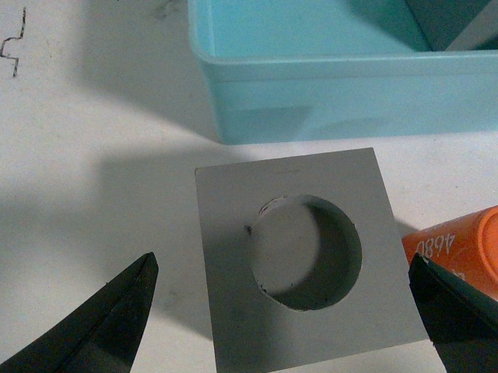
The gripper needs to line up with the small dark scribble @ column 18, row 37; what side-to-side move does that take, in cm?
That's 20.0 centimeters left.
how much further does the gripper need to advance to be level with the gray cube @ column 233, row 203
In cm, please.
4.0 centimeters or so.
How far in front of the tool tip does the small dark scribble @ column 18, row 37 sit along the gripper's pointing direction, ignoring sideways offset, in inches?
8.2 inches in the pointing direction.
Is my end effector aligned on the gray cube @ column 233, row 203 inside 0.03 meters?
Yes
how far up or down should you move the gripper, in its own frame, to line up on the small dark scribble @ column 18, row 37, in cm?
Go 5.2 centimeters up.
